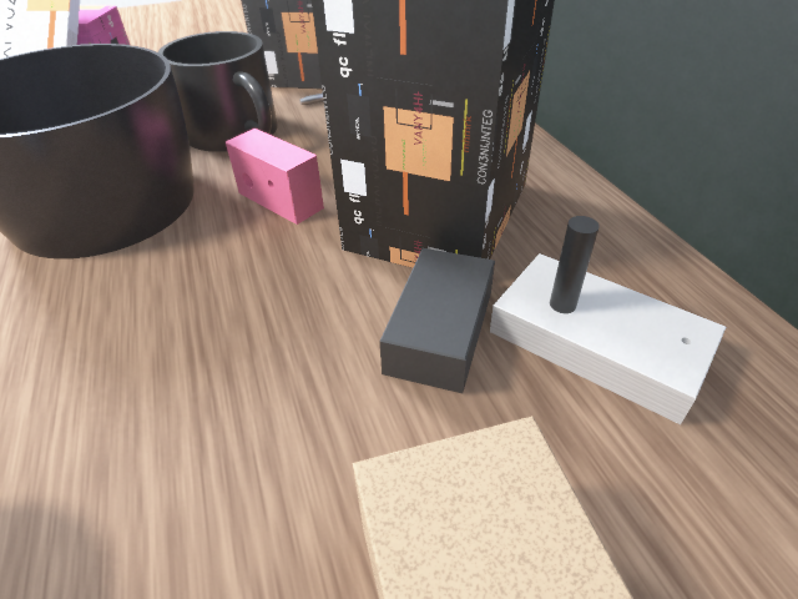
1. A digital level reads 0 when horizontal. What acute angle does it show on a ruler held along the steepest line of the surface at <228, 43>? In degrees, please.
90
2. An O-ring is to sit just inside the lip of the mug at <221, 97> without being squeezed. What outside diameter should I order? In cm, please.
6.9
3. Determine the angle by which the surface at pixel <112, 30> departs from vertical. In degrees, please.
0
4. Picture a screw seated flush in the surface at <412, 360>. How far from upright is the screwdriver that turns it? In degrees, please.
90
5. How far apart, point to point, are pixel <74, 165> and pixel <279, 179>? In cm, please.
10.8
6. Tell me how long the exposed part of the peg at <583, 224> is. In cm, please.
4.7
